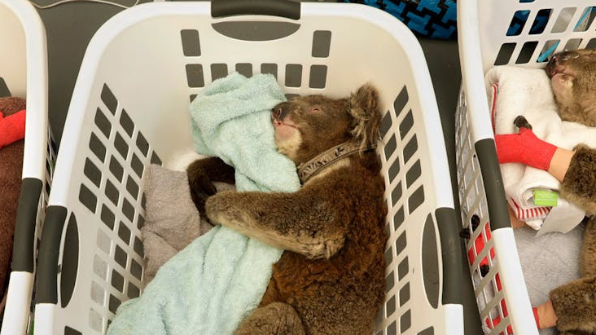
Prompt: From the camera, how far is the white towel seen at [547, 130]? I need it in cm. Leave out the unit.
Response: 94.0

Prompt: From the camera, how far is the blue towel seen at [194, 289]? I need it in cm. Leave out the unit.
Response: 86.7

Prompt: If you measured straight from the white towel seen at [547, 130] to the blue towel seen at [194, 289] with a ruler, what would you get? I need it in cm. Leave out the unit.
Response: 50.1

